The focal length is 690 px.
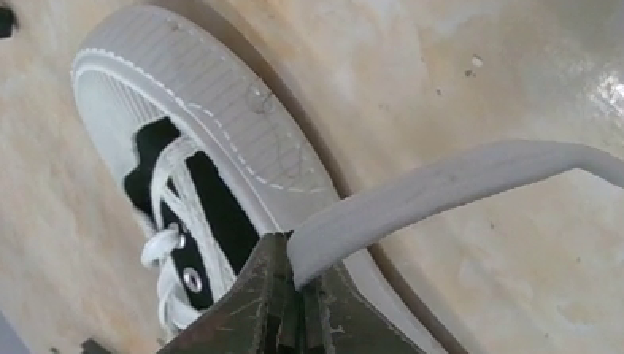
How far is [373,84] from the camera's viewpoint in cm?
20.9

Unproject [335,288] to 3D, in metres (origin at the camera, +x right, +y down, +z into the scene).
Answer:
(0.004, 0.018, 0.110)

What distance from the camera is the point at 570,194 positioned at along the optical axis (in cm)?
17.7

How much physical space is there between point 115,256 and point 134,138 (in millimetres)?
217

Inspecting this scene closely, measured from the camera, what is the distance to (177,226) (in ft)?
0.777

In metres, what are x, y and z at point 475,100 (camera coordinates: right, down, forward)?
(0.044, -0.021, 0.185)

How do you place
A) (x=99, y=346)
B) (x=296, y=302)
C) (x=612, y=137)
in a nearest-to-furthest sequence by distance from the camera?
1. (x=296, y=302)
2. (x=612, y=137)
3. (x=99, y=346)

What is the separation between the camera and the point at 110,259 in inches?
18.07

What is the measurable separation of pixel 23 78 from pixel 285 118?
246mm

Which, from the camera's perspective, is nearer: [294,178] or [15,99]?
[294,178]

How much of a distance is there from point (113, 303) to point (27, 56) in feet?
0.646

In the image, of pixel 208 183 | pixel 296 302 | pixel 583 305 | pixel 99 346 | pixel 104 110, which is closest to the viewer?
pixel 296 302

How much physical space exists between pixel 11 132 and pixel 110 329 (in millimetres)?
169

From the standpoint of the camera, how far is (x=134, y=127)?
0.249m

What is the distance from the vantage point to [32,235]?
1.855 ft

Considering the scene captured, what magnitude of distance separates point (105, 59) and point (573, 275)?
0.544 ft

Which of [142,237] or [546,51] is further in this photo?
[142,237]

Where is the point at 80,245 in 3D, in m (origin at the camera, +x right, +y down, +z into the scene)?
(-0.164, 0.048, 0.488)

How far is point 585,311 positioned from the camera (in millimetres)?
194

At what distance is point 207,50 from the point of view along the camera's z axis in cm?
23.1

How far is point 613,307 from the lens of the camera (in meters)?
0.186

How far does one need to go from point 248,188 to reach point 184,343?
133mm
